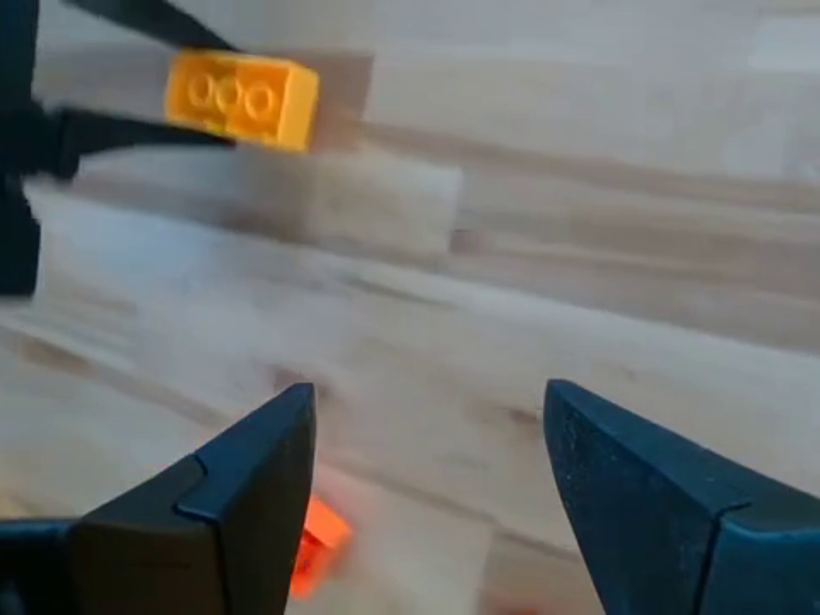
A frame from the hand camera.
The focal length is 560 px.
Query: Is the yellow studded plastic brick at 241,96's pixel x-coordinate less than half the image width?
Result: yes
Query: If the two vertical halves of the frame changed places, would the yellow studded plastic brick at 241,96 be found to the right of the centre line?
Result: yes
